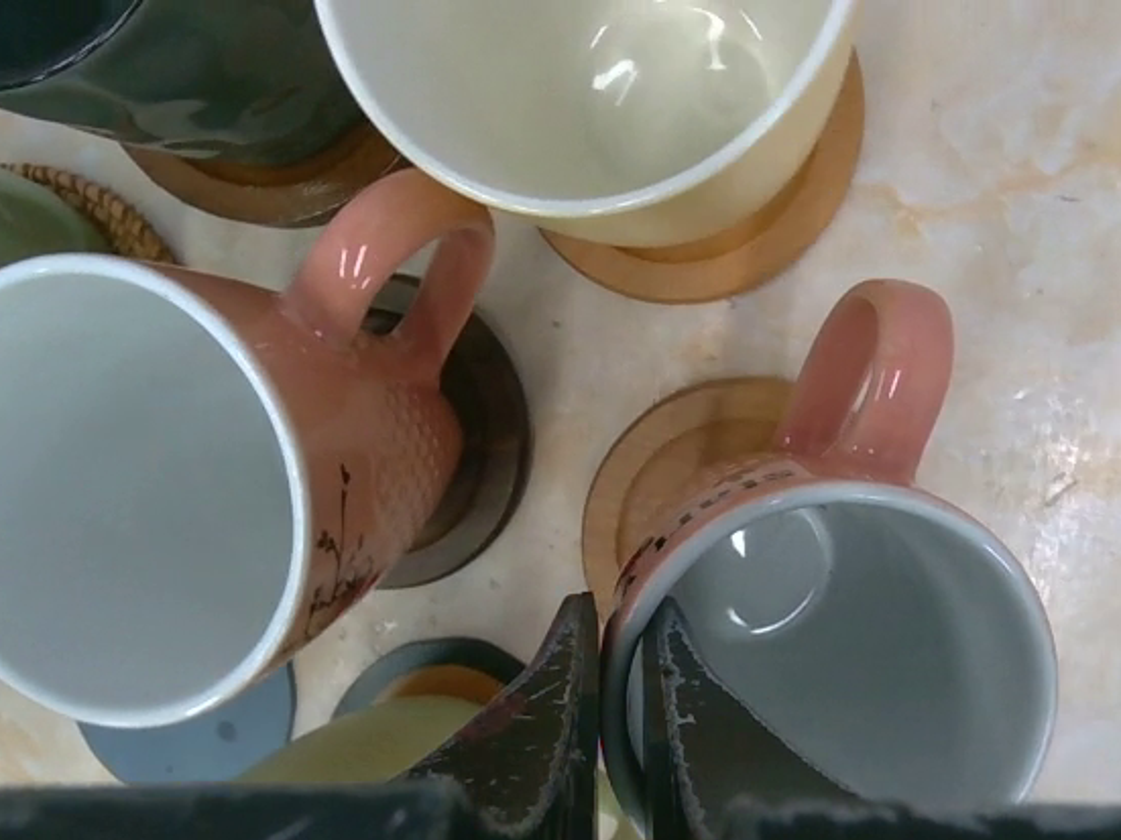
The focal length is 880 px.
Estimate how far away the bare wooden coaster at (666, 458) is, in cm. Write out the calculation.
Actual size ≈ 7.1 cm
Opposite edges: (582, 559), (765, 374)
Size in the image = √((765 - 582)² + (559 - 374)²) = 260 px
Distance = focal length · actual size / size in the image = 880 · 7.1 / 260 = 24.0 cm
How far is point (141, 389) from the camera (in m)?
0.177
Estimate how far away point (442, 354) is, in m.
0.217
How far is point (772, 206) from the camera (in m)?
0.217
